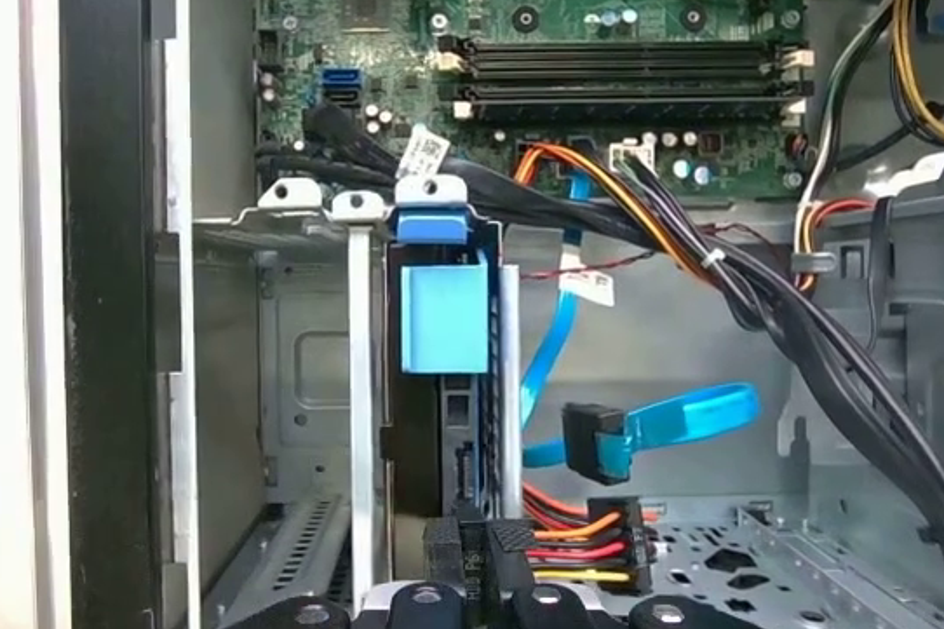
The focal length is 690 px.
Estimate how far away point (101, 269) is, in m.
0.151
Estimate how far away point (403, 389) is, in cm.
17.3
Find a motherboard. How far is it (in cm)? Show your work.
Pixel: (490, 2)
Opposite edges: (258, 18), (803, 31)
Size in pixels = sqrt((803 - 258)^2 + (31 - 18)^2) = 545 px
Physical size ≈ 24.2 cm
Distance from the camera = focal length * physical size / size in pixels = 690 * 24.2 / 545 = 30.6 cm
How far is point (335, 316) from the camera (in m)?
0.324
